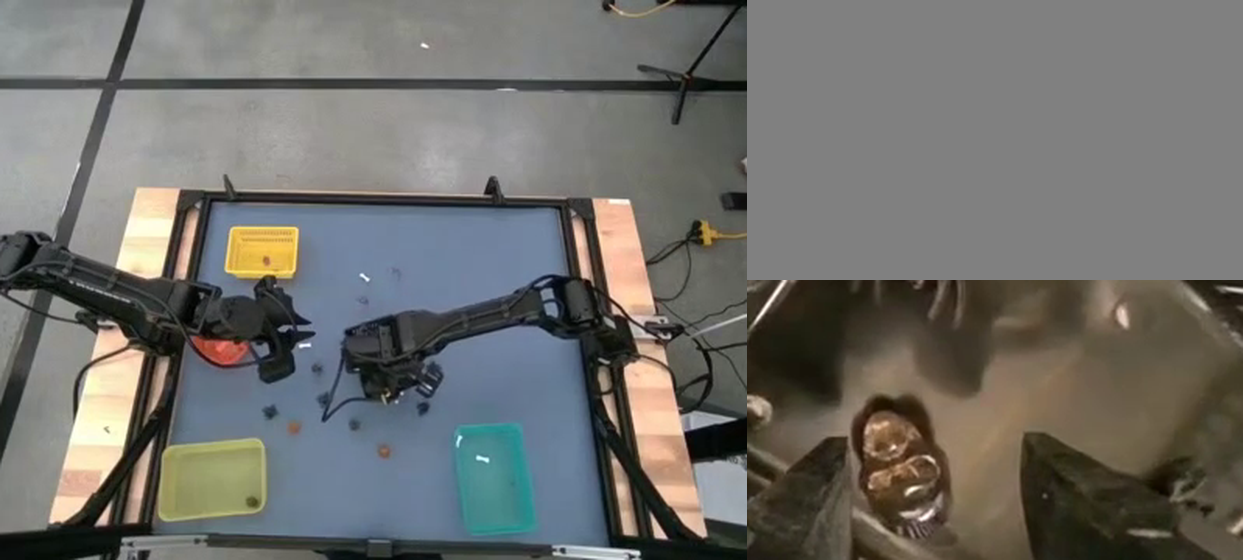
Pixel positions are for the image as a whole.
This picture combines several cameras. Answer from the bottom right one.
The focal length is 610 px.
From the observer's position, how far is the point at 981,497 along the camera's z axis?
0.450ft

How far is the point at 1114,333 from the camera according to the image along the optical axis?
0.424 feet

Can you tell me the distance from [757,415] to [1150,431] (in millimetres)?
84

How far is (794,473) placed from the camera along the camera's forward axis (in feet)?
0.282

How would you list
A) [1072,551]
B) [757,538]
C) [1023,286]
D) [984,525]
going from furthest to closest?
[984,525]
[1023,286]
[1072,551]
[757,538]

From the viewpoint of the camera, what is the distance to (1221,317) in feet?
0.437

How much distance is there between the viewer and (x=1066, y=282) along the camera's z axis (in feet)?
0.397

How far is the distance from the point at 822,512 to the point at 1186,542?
0.145 ft

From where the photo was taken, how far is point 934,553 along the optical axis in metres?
0.138

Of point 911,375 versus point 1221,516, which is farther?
point 1221,516

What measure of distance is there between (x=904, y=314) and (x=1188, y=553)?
6.6cm

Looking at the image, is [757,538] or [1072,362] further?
[1072,362]

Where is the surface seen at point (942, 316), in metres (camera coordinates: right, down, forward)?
(-0.010, -0.020, 0.117)

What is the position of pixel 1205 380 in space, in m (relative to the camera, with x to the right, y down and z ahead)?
(0.043, -0.009, 0.140)

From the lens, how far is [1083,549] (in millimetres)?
86

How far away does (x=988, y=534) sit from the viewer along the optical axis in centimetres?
14.2
